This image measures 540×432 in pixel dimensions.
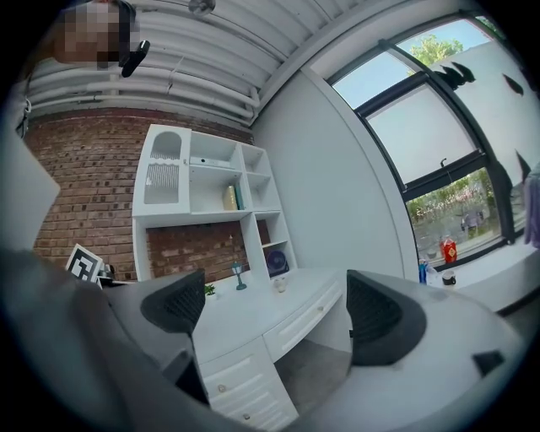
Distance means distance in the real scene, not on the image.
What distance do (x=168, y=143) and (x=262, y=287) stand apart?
1.214 meters

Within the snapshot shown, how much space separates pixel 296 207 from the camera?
110.3cm

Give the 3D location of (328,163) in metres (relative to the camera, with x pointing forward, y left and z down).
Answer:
(0.892, -0.439, -0.380)

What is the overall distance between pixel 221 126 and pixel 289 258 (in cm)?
175.5

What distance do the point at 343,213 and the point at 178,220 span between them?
3.558 feet

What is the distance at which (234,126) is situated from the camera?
5.152ft

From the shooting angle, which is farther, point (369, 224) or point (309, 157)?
point (309, 157)

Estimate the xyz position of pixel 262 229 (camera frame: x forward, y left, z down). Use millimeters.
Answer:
(1210, 81, 156)

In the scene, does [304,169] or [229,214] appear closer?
[229,214]

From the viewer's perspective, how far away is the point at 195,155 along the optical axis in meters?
0.970

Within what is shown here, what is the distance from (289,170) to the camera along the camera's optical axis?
116.0cm

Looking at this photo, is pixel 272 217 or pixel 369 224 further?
pixel 272 217

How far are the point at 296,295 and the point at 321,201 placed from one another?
68.3 cm

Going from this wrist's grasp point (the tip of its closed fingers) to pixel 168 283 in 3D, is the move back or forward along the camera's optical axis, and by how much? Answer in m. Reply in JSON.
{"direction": "back", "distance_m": 0.054}

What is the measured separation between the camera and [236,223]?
1.141 meters

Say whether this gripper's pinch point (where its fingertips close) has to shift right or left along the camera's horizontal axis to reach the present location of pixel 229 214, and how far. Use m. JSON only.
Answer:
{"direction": "left", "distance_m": 0.270}

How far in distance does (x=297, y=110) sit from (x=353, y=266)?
1484mm

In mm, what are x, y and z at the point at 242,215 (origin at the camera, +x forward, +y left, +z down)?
(943, 216, 21)

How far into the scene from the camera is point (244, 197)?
94.2 cm

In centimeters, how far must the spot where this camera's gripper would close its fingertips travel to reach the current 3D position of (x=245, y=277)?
95.9

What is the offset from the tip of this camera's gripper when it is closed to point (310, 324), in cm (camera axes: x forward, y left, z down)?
(33.3, -17.7, 43.6)

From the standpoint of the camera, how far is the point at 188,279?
0.064 metres

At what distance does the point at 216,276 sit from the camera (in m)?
0.882

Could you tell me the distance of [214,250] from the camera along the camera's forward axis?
94.4 centimetres

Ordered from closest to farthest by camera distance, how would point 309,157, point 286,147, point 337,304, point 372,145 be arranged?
point 372,145 < point 337,304 < point 309,157 < point 286,147

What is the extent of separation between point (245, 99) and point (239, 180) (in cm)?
101.9

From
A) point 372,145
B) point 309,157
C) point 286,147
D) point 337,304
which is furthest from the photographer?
point 286,147
